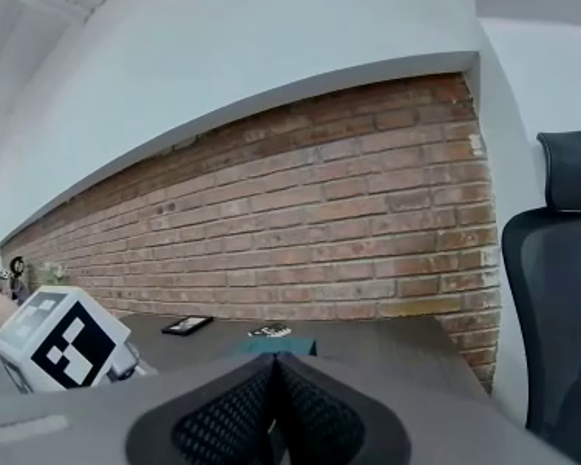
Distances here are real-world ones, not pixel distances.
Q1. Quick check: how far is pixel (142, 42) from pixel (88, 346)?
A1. The distance separating pixel (142, 42) and pixel (88, 346) is roughly 1174 millimetres.

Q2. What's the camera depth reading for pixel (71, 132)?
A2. The camera depth at pixel (71, 132) is 911 millimetres.

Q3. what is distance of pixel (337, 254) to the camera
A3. In camera coordinates, pixel (337, 254) has a depth of 649 millimetres.

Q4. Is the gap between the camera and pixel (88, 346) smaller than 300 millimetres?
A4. yes

